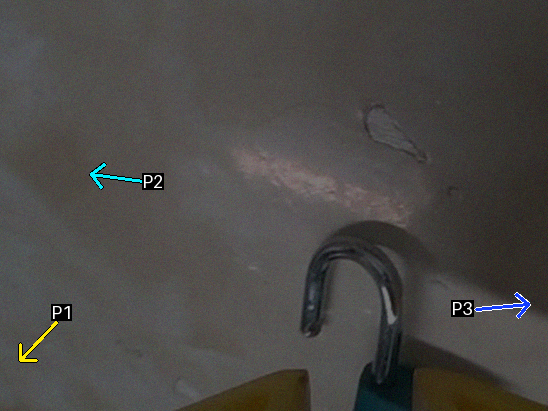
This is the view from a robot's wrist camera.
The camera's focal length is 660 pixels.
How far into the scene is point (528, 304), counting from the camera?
approximately 105 millimetres
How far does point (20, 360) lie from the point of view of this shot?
approximately 180 millimetres
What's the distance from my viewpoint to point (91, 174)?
approximately 143 millimetres
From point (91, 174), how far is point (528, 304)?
approximately 91 millimetres
